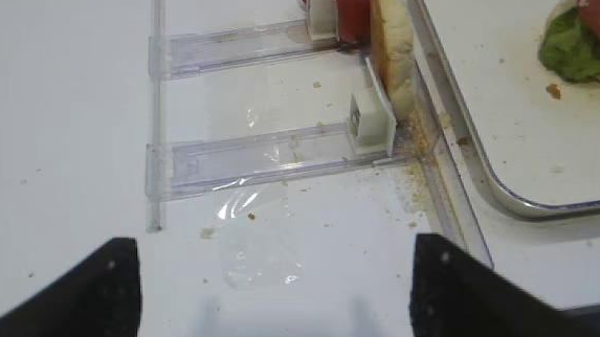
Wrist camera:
Operator: Please report the left/right offset of the tray at [481, 166] from the gripper. Answer in inches.
Robot: right 5.0 in
Operator: The tray at [481, 166] — depth in inches?
Robot: 12.3 in
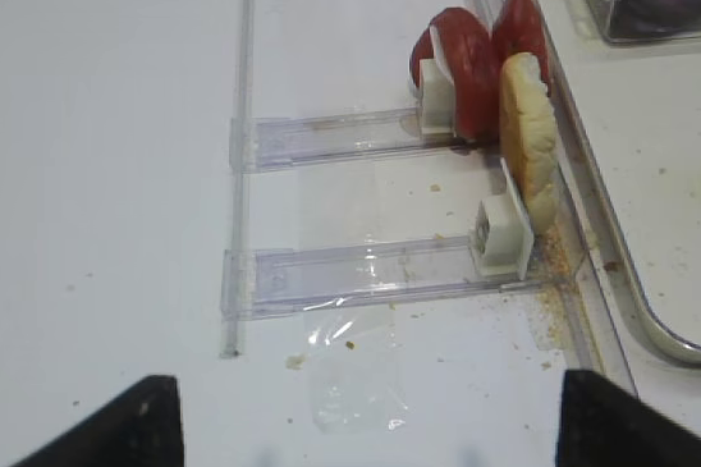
Operator: Please report the left/right offset of the tomato slices at [467, 65] from the gripper. Answer in inches.
Robot: right 2.2 in
Operator: The tomato slices at [467, 65] — depth in inches?
Robot: 13.1 in
